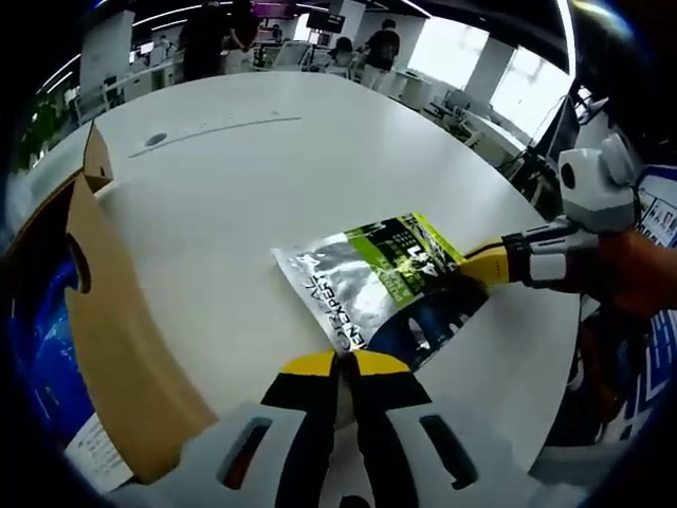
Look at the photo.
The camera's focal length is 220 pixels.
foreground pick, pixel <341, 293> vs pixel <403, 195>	pixel <341, 293>
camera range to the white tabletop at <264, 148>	24.7 centimetres
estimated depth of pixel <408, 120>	48.8 centimetres
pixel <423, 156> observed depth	34.9 centimetres
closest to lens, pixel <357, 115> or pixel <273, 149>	pixel <273, 149>
